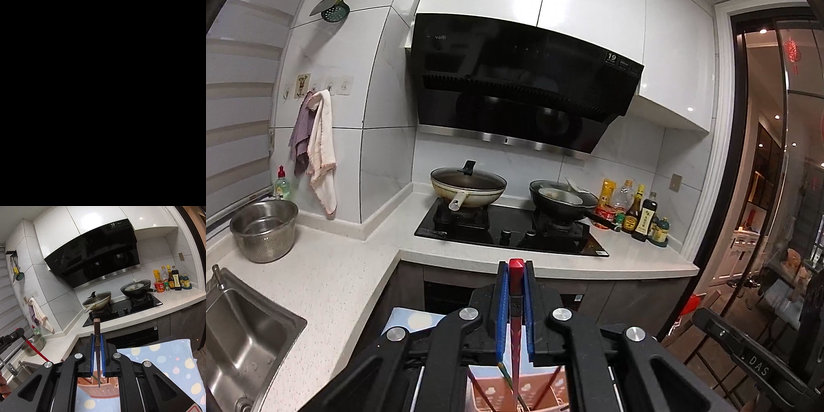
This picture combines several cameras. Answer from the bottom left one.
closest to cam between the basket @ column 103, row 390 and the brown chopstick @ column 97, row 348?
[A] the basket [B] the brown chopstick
B
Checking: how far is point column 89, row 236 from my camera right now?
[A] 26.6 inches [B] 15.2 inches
A
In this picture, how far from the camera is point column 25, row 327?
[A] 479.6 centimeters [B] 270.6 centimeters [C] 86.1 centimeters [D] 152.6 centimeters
C
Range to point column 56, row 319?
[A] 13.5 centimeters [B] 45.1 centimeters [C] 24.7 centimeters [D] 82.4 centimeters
D
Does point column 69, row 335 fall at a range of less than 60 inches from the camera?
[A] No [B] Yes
B
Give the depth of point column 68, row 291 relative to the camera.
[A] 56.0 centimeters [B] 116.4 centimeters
B
